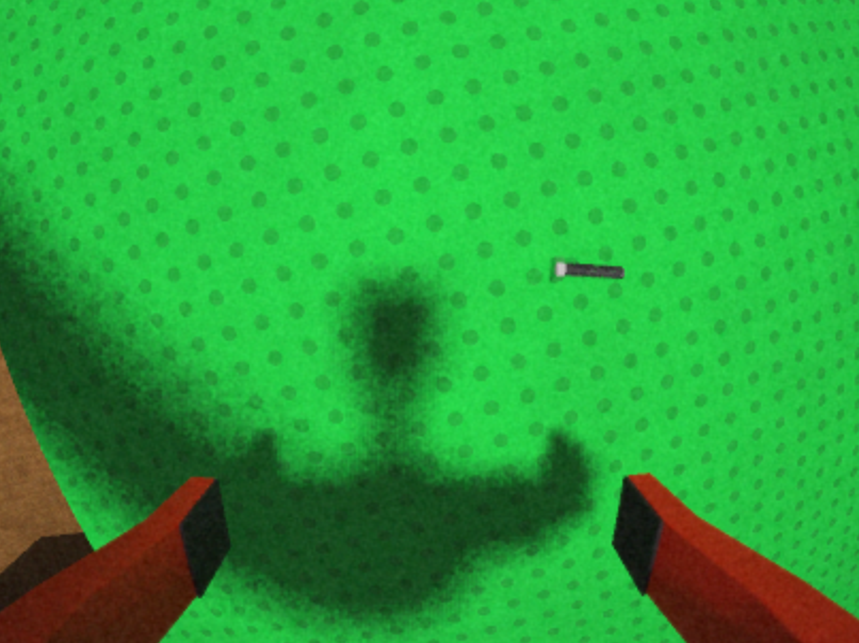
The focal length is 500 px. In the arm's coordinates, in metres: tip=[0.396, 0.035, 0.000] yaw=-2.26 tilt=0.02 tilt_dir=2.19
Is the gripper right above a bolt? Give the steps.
Bolt: pixel (568, 269)
Spot straight below the gripper: (421, 415)
Gap right in the image ≈ 0.053 m
Gap up in the image ≈ 0.057 m
Image right, in the arm's axes = (cos(yaw), sin(yaw)) = (cos(-2.26), sin(-2.26)) = (-0.636, -0.772)
Image up, in the arm's axes = (-sin(yaw), cos(yaw)) = (0.772, -0.636)
Move = gap right × image right + gap up × image up = 0.053 × (-0.636, -0.772) + 0.057 × (0.772, -0.636) = (0.010, -0.077) m
New position = tip + move = (0.396, 0.035) + (0.010, -0.077) = (0.406, -0.042) m
Length of the move = √(0.010² + (-0.077)²) = 0.078 m
Lined up (within 0.02 m)? 0.078 ≥ 0.02, so no
